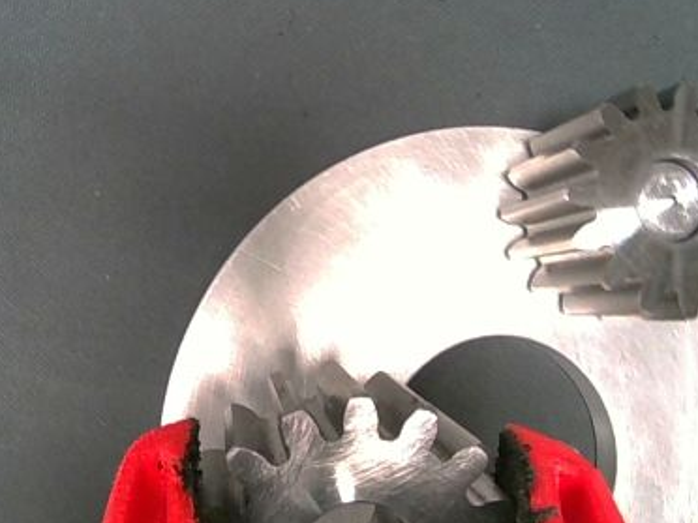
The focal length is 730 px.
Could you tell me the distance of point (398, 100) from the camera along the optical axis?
0.507 ft

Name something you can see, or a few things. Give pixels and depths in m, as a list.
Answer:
- seated gear (644, 203): 0.130 m
- disc (353, 263): 0.142 m

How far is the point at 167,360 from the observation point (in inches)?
5.43

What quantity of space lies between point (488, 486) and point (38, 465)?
86 millimetres

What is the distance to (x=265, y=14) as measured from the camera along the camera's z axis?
0.149 metres

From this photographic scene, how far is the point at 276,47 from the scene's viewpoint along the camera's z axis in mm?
149

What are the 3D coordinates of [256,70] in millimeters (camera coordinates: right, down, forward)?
(-19, -39, 148)

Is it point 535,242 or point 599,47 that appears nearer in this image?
point 535,242

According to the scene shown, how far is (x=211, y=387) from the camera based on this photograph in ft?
0.439

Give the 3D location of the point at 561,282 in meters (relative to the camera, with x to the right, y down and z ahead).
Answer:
(0.040, 0.004, 0.143)

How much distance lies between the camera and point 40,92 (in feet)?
0.449

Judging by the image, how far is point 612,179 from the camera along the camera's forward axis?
12.9 centimetres

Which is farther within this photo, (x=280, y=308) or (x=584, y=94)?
(x=584, y=94)

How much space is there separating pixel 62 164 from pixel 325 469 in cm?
8.5

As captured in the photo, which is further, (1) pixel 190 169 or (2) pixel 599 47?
(2) pixel 599 47

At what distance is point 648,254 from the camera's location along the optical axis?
130 mm
